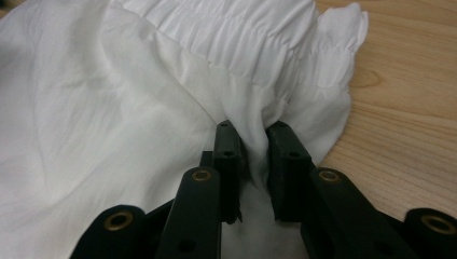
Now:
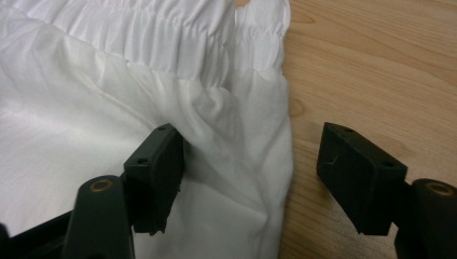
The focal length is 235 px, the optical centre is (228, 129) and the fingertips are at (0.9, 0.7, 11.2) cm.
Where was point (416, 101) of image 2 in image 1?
out of view
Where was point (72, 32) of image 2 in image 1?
[163, 29]
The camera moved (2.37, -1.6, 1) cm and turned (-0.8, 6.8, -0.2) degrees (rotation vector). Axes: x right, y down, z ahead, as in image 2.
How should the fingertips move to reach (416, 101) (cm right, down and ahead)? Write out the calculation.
Match in image 1: out of view, so can't triangulate
Depth ~ 12.0 cm
Right of the camera = (x - centre x) * depth / focal length = (416 - 228) * 12.0 / 235 = 9.6 cm
Down from the camera = (y - centre y) * depth / focal length = (101 - 129) * 12.0 / 235 = -1.4 cm
From the fingertips = (right, down, depth) - fingertips = (9.6, -1.4, 12.0) - (0.9, 0.7, 11.2) = (8.7, -2.1, 0.8) cm
Between the fingers? no
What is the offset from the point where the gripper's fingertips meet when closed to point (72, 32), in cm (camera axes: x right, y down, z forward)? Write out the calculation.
Match in image 1: (163, 29)
Lens distortion: small
Without the rotation = (163, 29) rotated by (0.8, -6.8, 0.2) degrees = (132, 21)
Parallax in x = 132 - 72 = 60 px
Pixels from centre = 132 - 228 = -96 px
Depth = (focal length * move right - pixels from centre * move ahead) / parallax = (235 * 2.37 - (-96) * 1) / 60 = (556.95 - (-96)) / 60 = 652.95 / 60 = 10.9 cm
Right of the camera = (x - centre x) * depth / focal length = (72 - 228) * 10.9 / 235 = -7.2 cm
Down from the camera = (y - centre y) * depth / focal length = (32 - 129) * 10.9 / 235 = -4.5 cm
From the fingertips = (right, down, depth) - fingertips = (-7.2, -4.5, 10.9) - (0.9, 0.7, 11.2) = (-8.1, -5.2, -0.3) cm
Between the fingers? no
